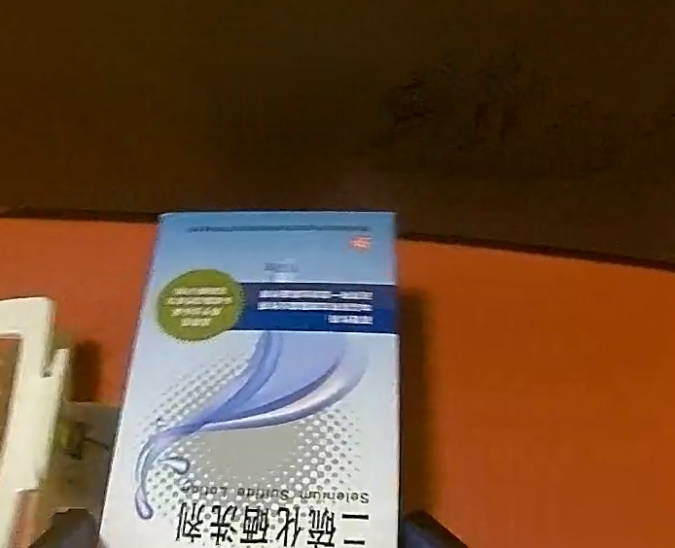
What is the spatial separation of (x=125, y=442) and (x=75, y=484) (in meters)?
0.050

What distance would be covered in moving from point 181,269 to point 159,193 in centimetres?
8.2

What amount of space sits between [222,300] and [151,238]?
10.0cm

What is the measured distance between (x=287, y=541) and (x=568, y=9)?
0.133 m

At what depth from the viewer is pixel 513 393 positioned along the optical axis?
8.06 inches

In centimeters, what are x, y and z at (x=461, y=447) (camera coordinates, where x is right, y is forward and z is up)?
(3.5, 19.5, -4.7)

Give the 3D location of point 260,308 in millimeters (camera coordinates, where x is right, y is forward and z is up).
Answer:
(-16, 153, -7)

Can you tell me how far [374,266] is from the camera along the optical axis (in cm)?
15.8

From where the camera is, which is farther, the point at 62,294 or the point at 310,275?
the point at 62,294

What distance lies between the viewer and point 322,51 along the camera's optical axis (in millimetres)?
180

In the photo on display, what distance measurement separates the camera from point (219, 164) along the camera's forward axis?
22.1 centimetres

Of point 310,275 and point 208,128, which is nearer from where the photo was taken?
point 310,275

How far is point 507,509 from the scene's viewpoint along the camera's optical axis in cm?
18.4

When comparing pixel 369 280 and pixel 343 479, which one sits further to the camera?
pixel 369 280

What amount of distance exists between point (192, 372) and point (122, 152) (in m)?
0.103

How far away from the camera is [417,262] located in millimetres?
234

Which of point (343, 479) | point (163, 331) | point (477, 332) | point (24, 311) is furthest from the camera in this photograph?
point (477, 332)

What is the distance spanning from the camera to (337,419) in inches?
5.42

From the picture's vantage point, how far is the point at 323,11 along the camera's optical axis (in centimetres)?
17.0

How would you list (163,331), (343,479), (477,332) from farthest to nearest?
1. (477,332)
2. (163,331)
3. (343,479)

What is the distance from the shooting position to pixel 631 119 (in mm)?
183

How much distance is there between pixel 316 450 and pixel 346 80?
0.328ft

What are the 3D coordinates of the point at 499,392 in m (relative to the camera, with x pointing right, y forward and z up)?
(0.047, 0.205, -0.033)
